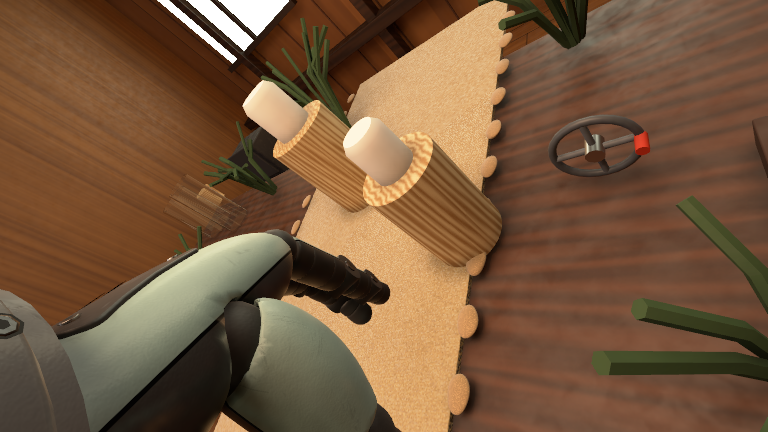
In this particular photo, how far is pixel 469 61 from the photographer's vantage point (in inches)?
42.57

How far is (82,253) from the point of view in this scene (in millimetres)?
2891

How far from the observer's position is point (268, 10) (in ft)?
9.591

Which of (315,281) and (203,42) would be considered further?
(203,42)

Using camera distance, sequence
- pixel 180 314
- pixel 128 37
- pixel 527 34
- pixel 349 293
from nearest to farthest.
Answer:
pixel 180 314 → pixel 349 293 → pixel 527 34 → pixel 128 37

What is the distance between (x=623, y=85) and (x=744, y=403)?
53.3cm

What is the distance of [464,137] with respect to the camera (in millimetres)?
897

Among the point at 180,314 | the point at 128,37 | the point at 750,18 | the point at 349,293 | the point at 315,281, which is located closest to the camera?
the point at 180,314

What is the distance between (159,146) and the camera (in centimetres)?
344.7

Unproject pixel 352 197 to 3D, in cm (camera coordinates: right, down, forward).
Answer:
(-8.7, -5.1, 100.9)

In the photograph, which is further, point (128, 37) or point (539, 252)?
point (128, 37)

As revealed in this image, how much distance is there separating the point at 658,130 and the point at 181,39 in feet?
13.495

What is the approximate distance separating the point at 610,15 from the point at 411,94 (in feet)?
1.949

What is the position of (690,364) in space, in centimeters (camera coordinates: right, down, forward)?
(22.4, 10.9, 26.6)

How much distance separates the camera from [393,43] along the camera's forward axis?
9.290 feet

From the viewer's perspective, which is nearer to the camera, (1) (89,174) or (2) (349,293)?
(2) (349,293)

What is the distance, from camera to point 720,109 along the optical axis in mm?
530

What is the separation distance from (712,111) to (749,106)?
0.039 m

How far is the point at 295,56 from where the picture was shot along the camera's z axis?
3358 millimetres

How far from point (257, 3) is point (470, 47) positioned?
2.477 meters

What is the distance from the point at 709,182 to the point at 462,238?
342 millimetres

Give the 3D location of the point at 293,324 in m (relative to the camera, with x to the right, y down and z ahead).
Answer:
(-0.019, 0.023, 0.076)

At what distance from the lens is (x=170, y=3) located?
3097mm
